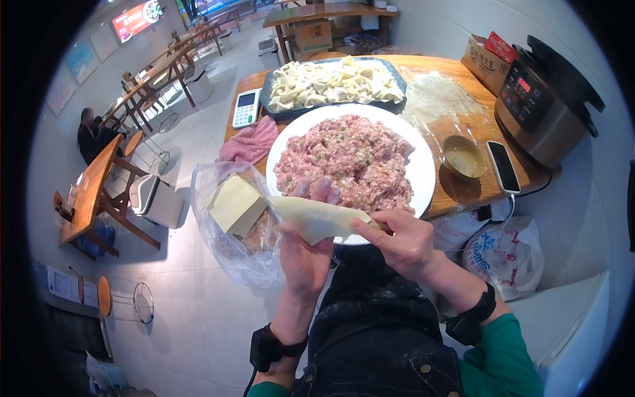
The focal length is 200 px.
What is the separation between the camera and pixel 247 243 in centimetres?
37.0

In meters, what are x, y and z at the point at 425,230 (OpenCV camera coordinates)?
(0.115, 0.030, 0.238)

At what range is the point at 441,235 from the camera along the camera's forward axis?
900 millimetres

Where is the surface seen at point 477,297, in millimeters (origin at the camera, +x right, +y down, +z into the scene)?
(220, 140, 234)

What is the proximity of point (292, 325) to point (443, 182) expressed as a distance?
41.4 cm

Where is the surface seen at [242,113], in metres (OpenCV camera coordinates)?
(-0.266, -0.269, 0.500)

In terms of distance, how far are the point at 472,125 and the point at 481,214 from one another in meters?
0.449

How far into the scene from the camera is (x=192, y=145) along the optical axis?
1.605m

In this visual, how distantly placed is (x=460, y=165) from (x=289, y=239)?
16.28 inches

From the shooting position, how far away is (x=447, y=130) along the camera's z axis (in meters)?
0.476

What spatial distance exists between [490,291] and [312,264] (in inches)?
11.33

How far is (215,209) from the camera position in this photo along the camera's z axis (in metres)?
0.356

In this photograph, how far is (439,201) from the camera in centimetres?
39.5

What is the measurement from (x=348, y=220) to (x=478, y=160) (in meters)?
0.377

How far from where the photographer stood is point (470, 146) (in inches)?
15.34

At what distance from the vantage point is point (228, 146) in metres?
0.421

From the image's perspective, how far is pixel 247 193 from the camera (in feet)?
1.212

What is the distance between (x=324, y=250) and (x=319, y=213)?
2.49 inches
